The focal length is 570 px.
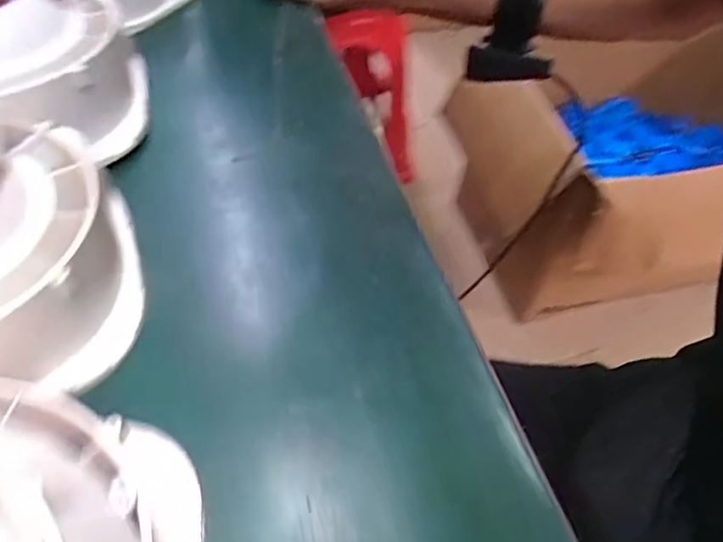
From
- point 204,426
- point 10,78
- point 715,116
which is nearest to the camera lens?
point 10,78

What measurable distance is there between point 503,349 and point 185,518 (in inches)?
40.53

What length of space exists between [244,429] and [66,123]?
192mm

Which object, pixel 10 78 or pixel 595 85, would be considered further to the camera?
pixel 595 85

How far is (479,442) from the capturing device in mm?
366

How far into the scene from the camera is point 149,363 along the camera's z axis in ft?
1.021

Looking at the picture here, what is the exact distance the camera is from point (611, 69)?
3.799ft

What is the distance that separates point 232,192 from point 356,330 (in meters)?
0.107

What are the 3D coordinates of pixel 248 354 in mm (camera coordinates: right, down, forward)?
(-65, 47, 327)

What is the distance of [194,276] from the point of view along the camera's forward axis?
29.7cm

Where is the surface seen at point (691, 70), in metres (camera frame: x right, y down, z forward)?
(0.689, -0.419, 1.176)

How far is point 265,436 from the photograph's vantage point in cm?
34.4

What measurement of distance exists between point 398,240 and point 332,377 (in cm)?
9.6

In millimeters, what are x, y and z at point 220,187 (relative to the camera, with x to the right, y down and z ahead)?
(-78, -46, 316)

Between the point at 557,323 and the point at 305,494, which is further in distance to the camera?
the point at 557,323

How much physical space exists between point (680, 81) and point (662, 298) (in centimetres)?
45.9

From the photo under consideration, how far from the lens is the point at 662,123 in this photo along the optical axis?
115.7cm

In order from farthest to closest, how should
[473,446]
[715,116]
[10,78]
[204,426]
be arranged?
[715,116]
[473,446]
[204,426]
[10,78]

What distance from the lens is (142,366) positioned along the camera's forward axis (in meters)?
0.310

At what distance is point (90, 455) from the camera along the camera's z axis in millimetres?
170

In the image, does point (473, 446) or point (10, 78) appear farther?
point (473, 446)

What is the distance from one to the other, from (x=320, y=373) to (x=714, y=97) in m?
1.179

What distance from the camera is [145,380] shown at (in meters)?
0.314
